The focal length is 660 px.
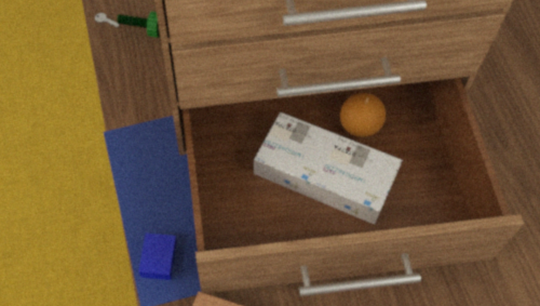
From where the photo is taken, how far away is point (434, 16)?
2.469 ft

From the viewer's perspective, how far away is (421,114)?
0.958 metres

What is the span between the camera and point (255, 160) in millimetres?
866

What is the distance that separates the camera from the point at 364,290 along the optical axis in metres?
0.830

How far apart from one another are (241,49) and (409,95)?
33.9 centimetres

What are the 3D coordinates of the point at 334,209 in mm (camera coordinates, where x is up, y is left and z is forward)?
(-74, -84, 874)

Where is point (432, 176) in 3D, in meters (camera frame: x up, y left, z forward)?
(-0.033, -0.218, 0.906)

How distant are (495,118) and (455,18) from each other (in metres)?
0.269

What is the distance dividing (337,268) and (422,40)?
0.283m

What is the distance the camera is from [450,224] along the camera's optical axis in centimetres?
75.2

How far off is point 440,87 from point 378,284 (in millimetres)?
316

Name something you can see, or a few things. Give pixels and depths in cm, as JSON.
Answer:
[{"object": "box", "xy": [326, 167], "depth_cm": 86.2}, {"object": "bolt", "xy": [142, 23], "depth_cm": 101.6}, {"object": "block", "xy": [158, 256], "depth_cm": 81.8}]

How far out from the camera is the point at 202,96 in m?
0.793

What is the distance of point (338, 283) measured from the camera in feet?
2.495

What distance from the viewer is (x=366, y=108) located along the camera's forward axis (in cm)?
89.2
